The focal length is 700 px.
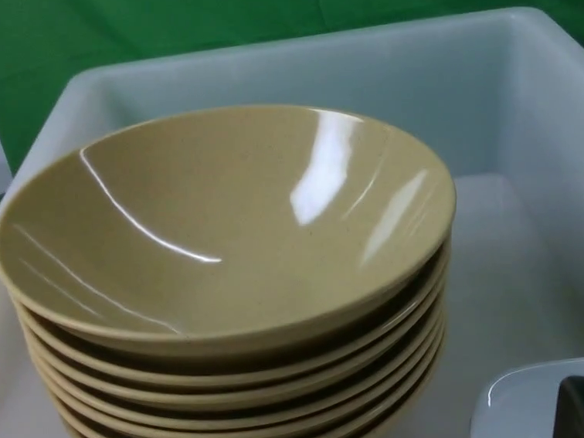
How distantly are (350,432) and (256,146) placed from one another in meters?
0.20

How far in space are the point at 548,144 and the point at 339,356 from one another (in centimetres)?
33.0

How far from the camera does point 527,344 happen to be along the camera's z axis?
1.525 feet

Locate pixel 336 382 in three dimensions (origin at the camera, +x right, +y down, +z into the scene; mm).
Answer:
(19, 71, 297)

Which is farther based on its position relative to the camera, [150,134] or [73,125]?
[73,125]

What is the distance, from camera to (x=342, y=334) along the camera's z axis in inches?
11.48

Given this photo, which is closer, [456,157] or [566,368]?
[566,368]

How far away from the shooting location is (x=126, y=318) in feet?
1.26

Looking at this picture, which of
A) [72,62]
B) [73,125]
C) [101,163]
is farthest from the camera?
[72,62]

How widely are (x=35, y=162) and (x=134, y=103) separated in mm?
171

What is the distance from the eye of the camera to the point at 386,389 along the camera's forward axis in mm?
316

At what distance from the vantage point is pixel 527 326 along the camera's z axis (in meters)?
0.48

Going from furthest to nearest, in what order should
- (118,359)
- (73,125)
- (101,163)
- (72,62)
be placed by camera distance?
1. (72,62)
2. (73,125)
3. (101,163)
4. (118,359)

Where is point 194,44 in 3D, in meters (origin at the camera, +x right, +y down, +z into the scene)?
(-0.090, -0.162, 0.671)

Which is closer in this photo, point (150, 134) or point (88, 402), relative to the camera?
point (88, 402)

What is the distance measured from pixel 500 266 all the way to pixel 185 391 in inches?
13.00

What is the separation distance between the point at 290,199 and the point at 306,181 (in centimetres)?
1.5

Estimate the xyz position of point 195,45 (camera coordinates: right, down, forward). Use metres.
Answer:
(-0.089, -0.161, 0.672)

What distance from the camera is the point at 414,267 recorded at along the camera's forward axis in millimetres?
294

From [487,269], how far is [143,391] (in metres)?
0.33

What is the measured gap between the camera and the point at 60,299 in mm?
347

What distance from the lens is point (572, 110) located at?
490mm

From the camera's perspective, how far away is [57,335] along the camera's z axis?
29.7 cm
